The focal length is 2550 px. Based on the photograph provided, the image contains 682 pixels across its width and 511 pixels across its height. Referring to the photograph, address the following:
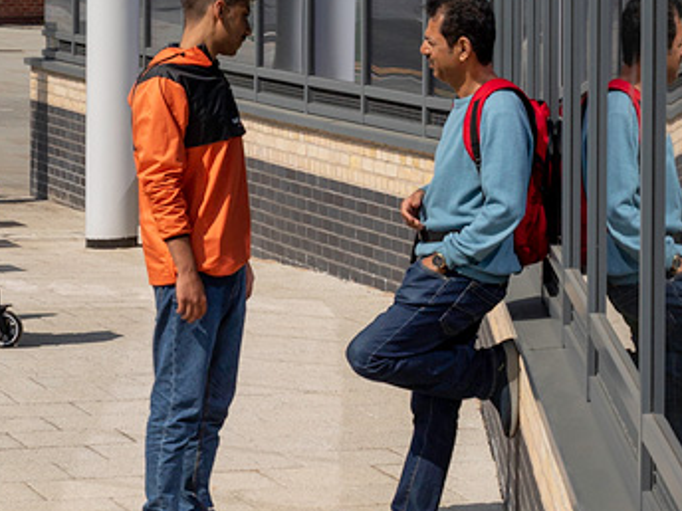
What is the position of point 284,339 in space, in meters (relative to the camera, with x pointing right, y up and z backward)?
(-0.28, -0.42, -12.73)

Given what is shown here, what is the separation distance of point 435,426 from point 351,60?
7.51 m

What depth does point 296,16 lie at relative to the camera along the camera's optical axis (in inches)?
619

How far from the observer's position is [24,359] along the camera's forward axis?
1205 centimetres

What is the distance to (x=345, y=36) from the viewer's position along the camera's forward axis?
50.0ft

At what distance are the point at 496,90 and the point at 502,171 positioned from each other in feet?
0.78

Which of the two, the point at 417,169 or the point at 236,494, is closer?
the point at 236,494

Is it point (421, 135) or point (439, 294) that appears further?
point (421, 135)

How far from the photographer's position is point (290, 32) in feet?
52.0

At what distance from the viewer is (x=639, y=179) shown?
17.5 ft

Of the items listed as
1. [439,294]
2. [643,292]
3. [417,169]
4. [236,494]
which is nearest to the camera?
[643,292]

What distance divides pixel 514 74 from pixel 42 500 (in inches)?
120

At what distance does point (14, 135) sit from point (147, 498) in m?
17.4

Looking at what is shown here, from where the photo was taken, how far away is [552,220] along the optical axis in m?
7.87

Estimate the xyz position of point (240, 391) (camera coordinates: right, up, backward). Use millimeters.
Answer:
(-437, -593, -11147)

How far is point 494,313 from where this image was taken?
9255 millimetres

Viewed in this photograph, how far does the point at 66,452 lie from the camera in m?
9.76

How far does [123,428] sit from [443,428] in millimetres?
2765

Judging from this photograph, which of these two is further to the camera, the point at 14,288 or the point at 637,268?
the point at 14,288

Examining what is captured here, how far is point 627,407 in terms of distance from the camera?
568 cm

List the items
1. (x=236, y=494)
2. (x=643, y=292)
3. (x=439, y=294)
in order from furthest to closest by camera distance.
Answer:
(x=236, y=494)
(x=439, y=294)
(x=643, y=292)

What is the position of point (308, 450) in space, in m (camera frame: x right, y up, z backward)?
(-0.13, -0.76, -9.93)

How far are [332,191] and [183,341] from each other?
23.4 ft
